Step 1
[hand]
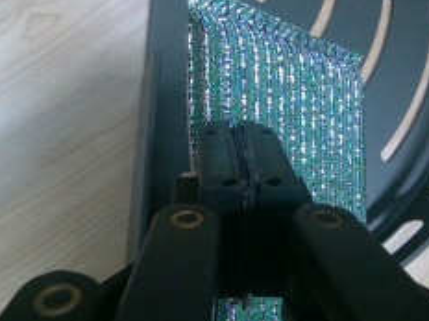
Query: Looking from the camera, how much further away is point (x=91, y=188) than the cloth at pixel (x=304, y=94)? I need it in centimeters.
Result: 3.1 cm
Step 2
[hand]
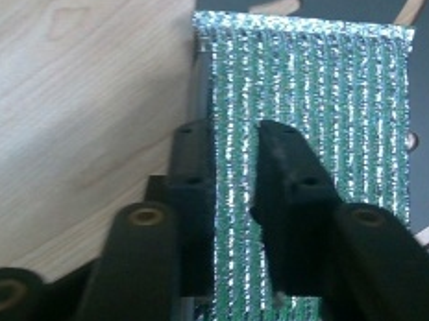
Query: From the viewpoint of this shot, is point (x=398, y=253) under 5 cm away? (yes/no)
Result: no
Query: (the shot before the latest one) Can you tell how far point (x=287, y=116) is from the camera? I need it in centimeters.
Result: 15.9 cm
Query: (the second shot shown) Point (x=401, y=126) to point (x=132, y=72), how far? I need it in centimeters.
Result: 11.1 cm
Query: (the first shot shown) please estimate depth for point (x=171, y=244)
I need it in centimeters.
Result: 6.8 cm
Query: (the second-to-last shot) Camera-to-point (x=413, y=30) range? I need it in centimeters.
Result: 26.4 cm
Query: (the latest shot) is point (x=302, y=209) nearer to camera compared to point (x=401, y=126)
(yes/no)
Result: yes
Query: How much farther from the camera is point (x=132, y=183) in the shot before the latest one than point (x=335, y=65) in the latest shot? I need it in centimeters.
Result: 4.8 cm
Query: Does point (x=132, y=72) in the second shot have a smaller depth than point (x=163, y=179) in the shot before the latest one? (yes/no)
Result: yes
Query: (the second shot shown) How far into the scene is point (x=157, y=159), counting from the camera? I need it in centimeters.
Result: 16.9 cm
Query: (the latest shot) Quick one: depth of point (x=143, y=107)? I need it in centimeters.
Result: 16.9 cm
